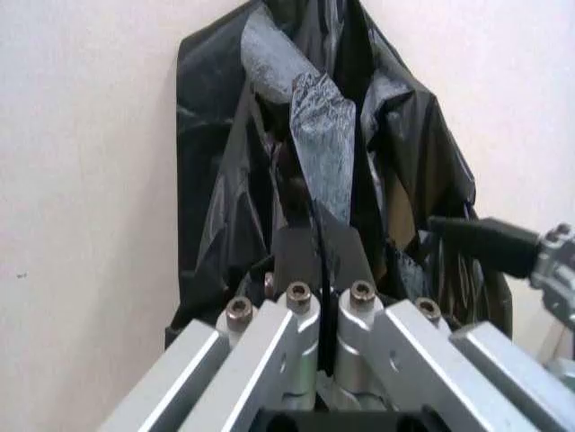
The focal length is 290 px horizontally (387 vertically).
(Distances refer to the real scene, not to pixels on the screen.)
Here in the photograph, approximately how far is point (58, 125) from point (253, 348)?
28.4 centimetres

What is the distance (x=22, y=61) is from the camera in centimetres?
23.7

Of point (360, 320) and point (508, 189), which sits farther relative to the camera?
point (508, 189)

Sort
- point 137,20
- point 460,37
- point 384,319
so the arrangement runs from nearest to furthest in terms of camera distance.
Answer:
point 384,319, point 137,20, point 460,37

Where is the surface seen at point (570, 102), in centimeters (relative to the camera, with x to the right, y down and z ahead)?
(54.6, -16.6, 54.9)

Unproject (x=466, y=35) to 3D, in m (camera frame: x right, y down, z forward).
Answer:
(0.261, -0.196, 0.410)

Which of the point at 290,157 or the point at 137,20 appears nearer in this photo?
the point at 290,157

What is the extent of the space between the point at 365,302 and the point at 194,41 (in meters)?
0.26

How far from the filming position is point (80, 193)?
281mm

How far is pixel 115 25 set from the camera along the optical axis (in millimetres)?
253

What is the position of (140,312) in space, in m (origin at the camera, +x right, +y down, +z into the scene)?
(-0.168, 0.082, 0.339)

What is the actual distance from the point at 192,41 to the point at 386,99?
0.18 meters

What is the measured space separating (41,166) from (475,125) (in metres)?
0.58

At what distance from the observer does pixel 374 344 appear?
83 mm

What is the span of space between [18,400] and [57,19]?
11.75 inches

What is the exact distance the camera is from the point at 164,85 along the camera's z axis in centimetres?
28.2

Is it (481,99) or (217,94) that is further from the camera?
(481,99)

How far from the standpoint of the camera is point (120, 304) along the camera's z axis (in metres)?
0.33

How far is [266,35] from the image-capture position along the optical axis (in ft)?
0.62

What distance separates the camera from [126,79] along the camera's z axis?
0.880 feet

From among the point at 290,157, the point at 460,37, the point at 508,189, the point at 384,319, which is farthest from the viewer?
the point at 508,189

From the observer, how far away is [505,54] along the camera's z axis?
44.9 centimetres

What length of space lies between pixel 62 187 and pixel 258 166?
0.739ft
